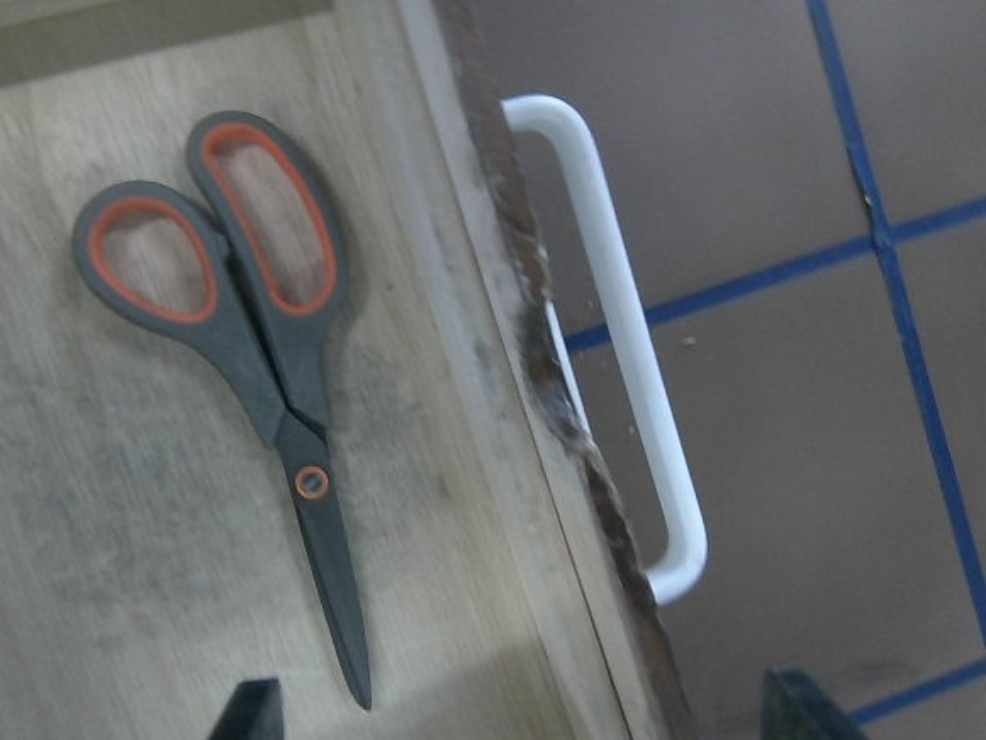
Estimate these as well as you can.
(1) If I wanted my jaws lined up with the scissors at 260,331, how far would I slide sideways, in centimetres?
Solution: left: 7.7
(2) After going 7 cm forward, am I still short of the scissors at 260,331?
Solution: yep
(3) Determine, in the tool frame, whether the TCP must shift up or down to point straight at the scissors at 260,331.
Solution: up
